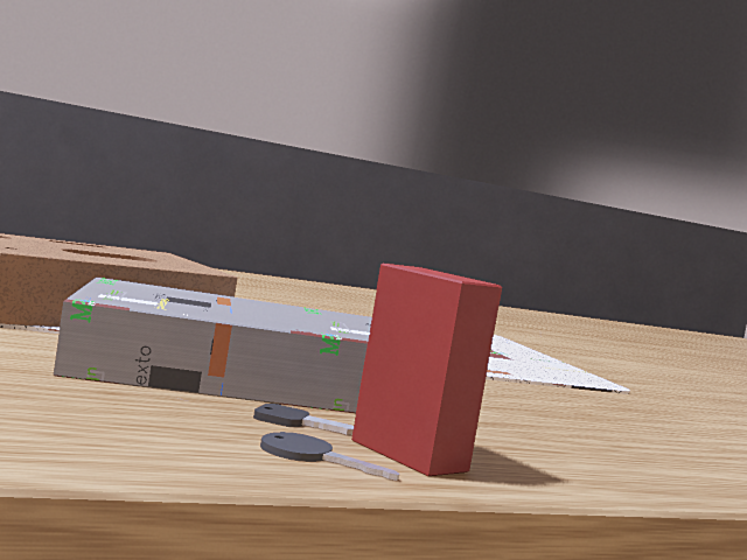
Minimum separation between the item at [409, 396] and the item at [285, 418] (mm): 6
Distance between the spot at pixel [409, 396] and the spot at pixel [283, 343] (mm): 89
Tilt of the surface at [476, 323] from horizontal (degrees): 90
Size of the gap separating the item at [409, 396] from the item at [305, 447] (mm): 15
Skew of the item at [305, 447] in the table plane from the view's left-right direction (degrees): 16
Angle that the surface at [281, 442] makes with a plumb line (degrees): 88
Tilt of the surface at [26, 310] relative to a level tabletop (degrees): 90
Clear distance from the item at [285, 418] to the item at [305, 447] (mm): 20
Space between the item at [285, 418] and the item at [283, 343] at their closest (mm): 15
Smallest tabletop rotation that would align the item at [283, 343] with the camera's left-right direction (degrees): 10
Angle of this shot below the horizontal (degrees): 4
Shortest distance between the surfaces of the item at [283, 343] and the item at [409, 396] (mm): 39
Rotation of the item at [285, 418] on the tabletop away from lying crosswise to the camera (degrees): 13
